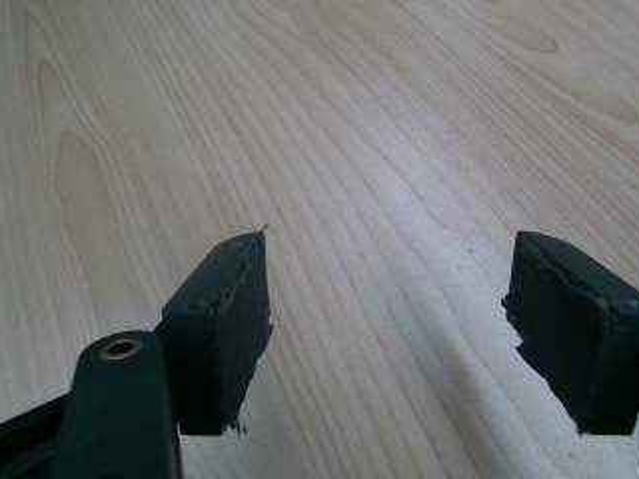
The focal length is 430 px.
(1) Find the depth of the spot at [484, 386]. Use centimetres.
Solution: about 14.1 centimetres
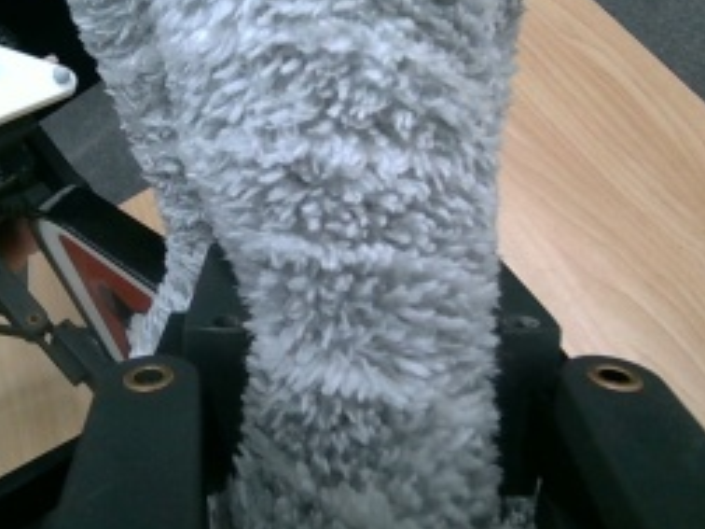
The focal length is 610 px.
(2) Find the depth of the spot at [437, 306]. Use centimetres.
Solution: about 7.4 centimetres
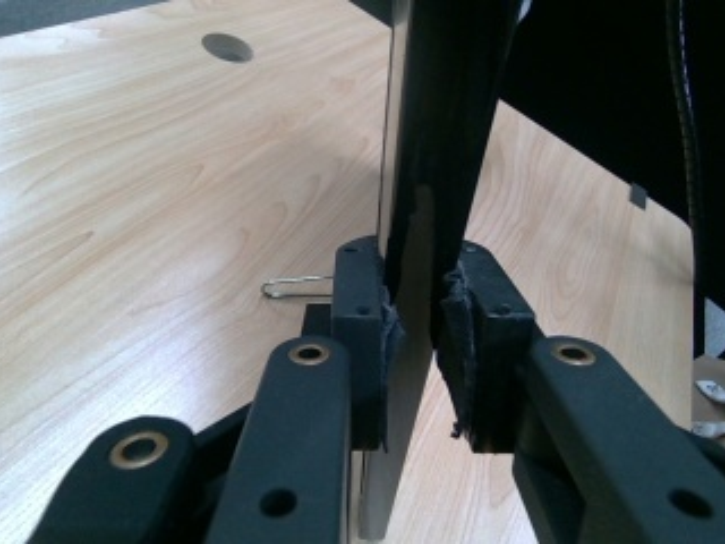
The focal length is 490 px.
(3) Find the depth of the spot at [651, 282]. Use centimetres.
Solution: about 48.2 centimetres
